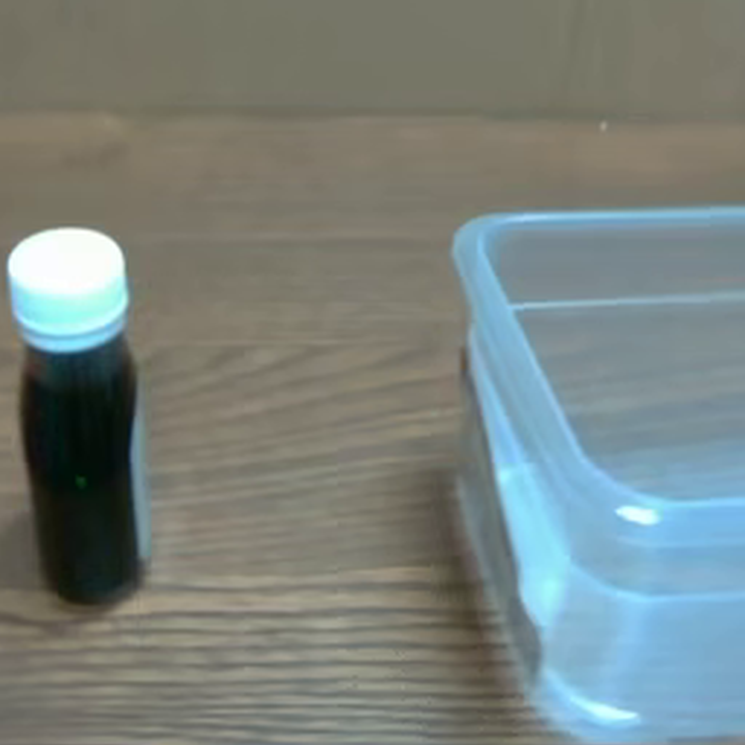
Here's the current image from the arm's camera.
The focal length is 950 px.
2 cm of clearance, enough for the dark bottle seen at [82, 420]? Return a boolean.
False

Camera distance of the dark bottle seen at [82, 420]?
I'd say 25.5 cm.

